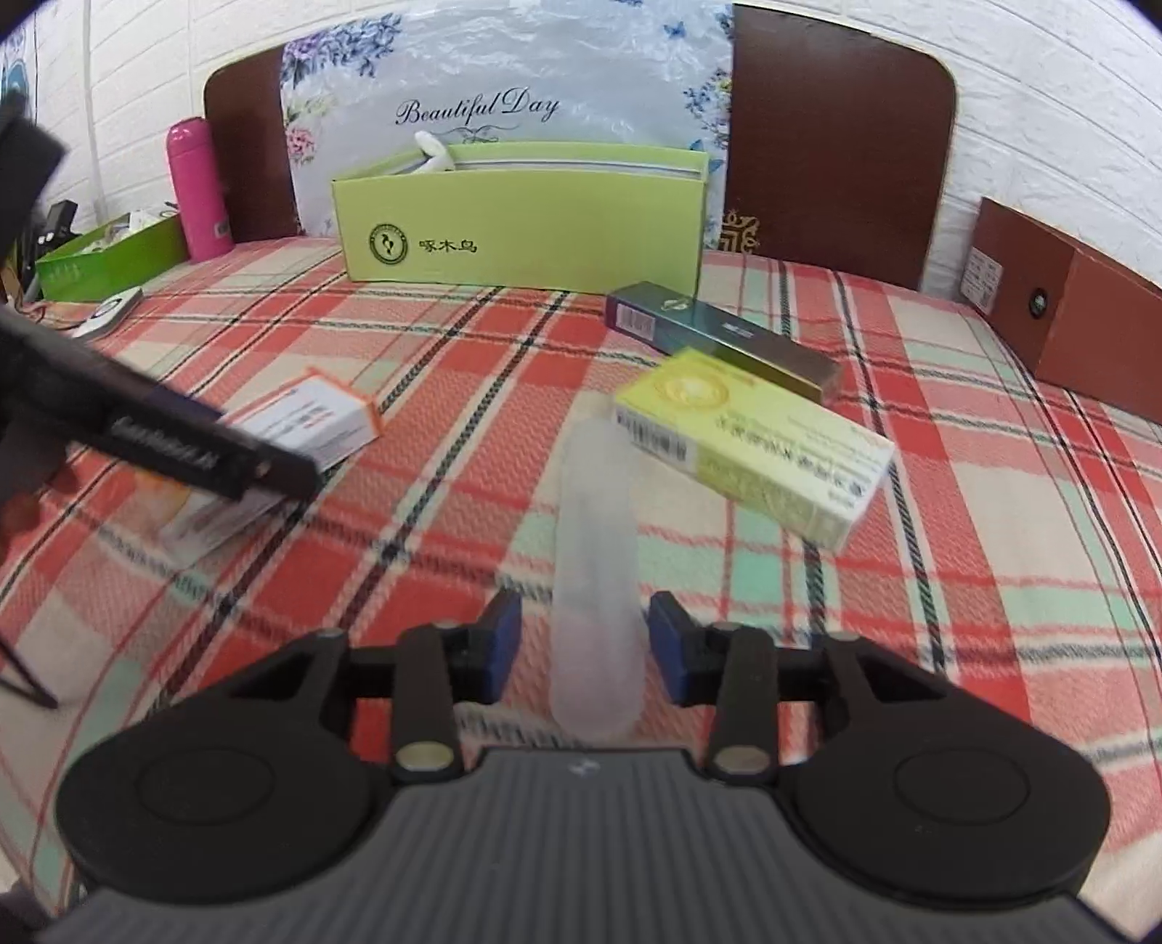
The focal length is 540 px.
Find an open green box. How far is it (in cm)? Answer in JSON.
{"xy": [523, 225], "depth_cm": 34.0}
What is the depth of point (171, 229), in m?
0.501
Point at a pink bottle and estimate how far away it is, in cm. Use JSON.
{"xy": [195, 189], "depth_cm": 47.4}
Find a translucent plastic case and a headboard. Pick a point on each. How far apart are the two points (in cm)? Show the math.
Translucent plastic case: at (596, 551), depth ≈ 17.4 cm
Headboard: at (834, 138), depth ≈ 37.5 cm
Offset in the image plane ≈ 38.9 cm
Depth offset = 37.5 - 17.4 = 20.1 cm
Straight-line distance = √(offset in the image plane² + depth offset²) = √(38.9² + 20.1²) = 43.8 cm
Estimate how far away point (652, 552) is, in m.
0.195
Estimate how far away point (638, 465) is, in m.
0.232
